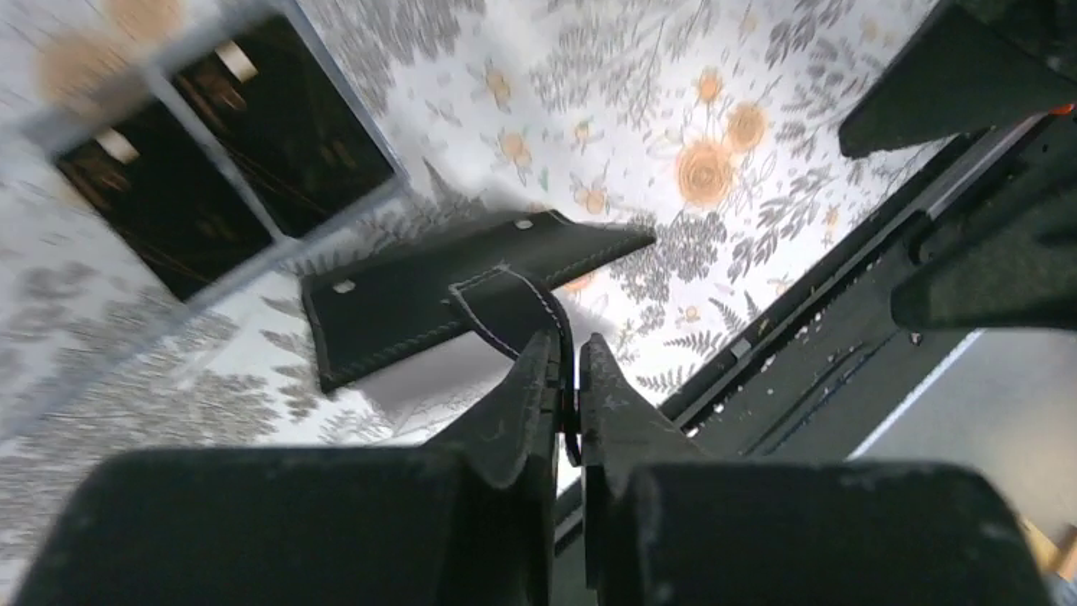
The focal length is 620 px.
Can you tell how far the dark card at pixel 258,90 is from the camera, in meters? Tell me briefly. The dark card at pixel 258,90 lies at roughly 0.263m from the camera.
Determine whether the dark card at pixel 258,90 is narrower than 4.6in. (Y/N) Y
